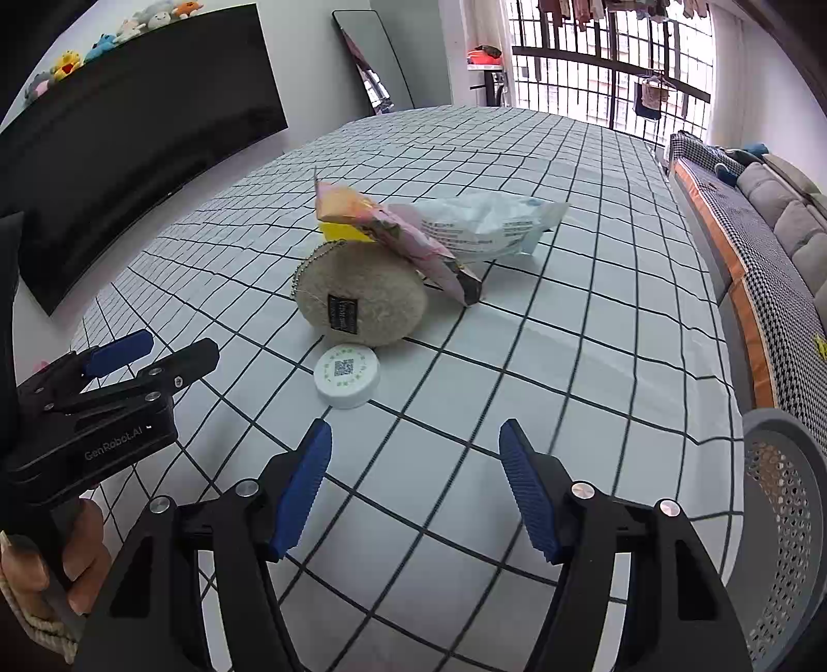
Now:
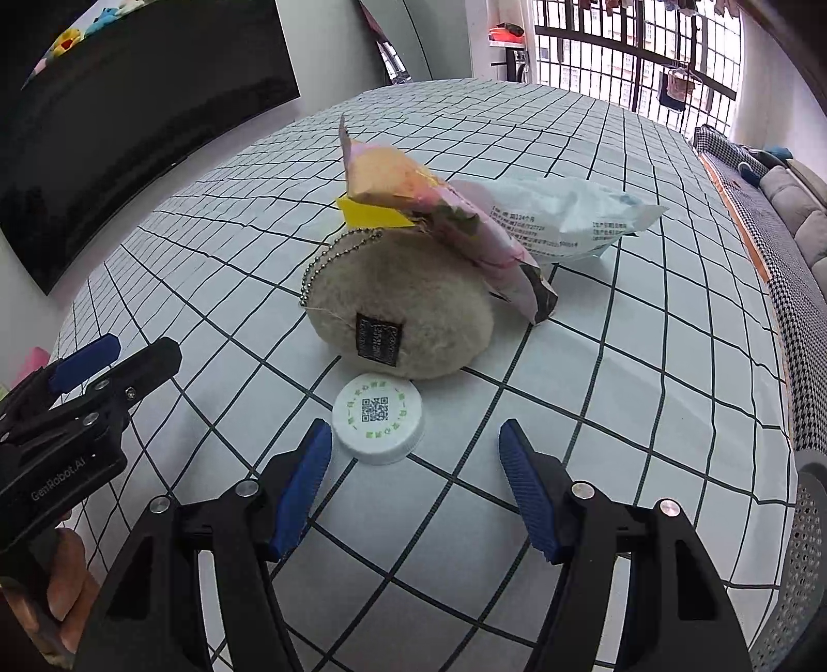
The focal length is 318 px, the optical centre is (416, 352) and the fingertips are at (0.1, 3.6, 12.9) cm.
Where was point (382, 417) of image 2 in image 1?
[348, 372]
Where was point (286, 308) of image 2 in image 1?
[281, 308]
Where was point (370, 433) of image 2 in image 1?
[340, 383]
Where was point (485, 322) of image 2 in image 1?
[418, 301]
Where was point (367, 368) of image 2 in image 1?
[339, 340]
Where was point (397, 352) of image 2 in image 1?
[356, 321]
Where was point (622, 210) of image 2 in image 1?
[530, 211]
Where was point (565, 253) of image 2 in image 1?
[484, 249]
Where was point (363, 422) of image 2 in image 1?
[335, 376]
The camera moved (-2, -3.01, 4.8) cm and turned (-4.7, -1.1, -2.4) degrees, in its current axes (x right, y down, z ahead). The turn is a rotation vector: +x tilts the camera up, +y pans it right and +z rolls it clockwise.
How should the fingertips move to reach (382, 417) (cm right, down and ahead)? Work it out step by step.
Same point in image 1: (348, 372)
Lens distortion: small
Without the rotation = (348, 372) rotated by (4.7, 1.1, 2.4) degrees = (354, 343)
Parallax in y = 343 - 417 = -74 px
Pixels from centre = 343 - 352 = -9 px
Depth = (focal length · move down - pixels from centre · move ahead) / parallax = (318 · (-3.01) - (-9) · 4.8) / (-74) = (-957.18 - (-43.2)) / (-74) = -913.98 / (-74) = 12.4 cm
Right of the camera = (x - centre x) · depth / focal length = (382 - 416) · 12.4 / 318 = -1.3 cm
Down from the camera = (y - centre y) · depth / focal length = (417 - 352) · 12.4 / 318 = 2.5 cm
Offset = (right, down, depth) - fingertips = (-1.3, 2.5, 12.4) - (0.1, 3.6, 12.9) = (-1.4, -1.1, -0.5) cm
Would the fingertips close on that exact spot? maybe
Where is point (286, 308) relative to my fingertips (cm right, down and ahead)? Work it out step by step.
Same point in image 1: (281, 308)
Lens distortion: small
Without the rotation = (281, 308) rotated by (4.7, 1.1, 2.4) degrees = (289, 276)
Parallax in y = 276 - 308 = -32 px
Pixels from centre = 276 - 352 = -76 px
Depth = (focal length · move down - pixels from centre · move ahead) / parallax = (318 · (-3.01) - (-76) · 4.8) / (-32) = (-957.18 - (-364.8)) / (-32) = -592.38 / (-32) = 18.5 cm
Right of the camera ≈ -8.1 cm
Down from the camera ≈ -2.7 cm
Offset = (right, down, depth) - fingertips = (-8.1, -2.7, 18.5) - (0.1, 3.6, 12.9) = (-8.2, -6.3, 5.6) cm
Would the fingertips close on that exact spot? no
